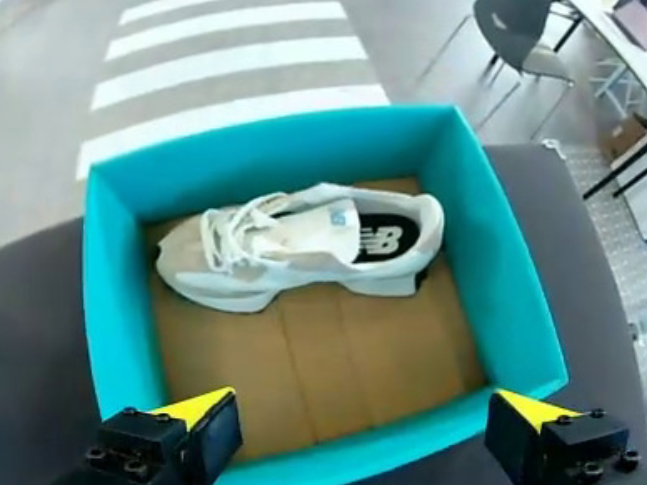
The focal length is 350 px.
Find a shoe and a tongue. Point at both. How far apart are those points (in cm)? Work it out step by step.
Shoe: pixel (229, 240), depth ≈ 28.9 cm
Tongue: pixel (329, 229), depth ≈ 30.4 cm
Difference across the image ≈ 8.7 cm
Depth difference = 30.4 - 28.9 = 1.5 cm
Total distance = sqrt(difference across the image^2 + depth difference^2) = sqrt(8.7^2 + 1.5^2) = 8.8 cm
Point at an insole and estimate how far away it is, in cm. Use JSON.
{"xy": [387, 234], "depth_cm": 37.0}
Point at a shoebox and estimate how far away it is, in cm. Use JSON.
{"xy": [354, 384], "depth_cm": 36.1}
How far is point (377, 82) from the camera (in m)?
1.548
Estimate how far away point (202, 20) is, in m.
1.518
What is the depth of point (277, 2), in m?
1.661
